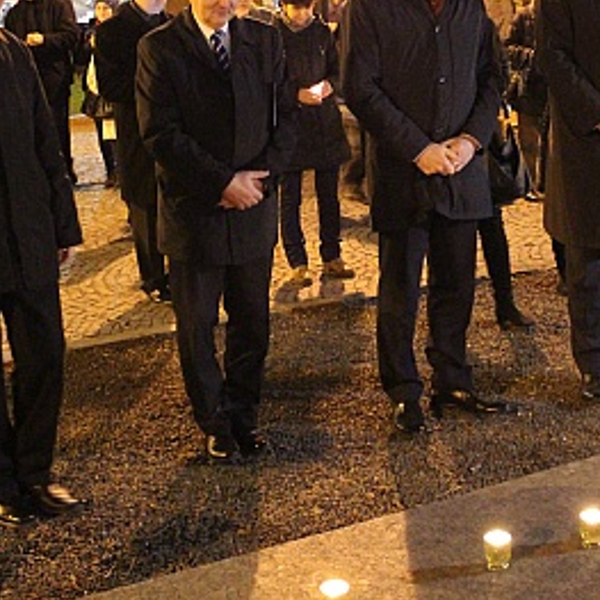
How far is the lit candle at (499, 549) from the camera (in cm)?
425.4
